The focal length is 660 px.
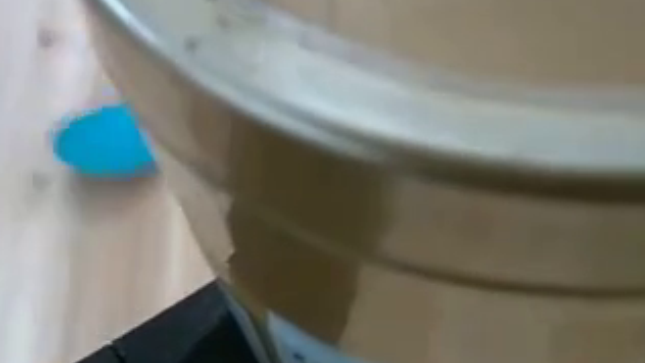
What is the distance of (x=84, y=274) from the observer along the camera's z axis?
0.841 feet

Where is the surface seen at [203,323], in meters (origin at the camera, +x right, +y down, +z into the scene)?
(-0.014, 0.017, 0.083)

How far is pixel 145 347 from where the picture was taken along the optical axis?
0.076 metres

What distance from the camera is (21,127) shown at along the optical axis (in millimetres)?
284

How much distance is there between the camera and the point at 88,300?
252 millimetres

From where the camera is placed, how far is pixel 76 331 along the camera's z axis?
0.245m

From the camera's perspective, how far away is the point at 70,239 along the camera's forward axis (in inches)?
10.34

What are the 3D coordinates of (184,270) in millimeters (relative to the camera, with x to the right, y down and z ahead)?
(-52, 34, 263)

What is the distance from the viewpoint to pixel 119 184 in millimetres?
277

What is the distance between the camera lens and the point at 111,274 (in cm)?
25.8

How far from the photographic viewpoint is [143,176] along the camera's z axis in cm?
28.1
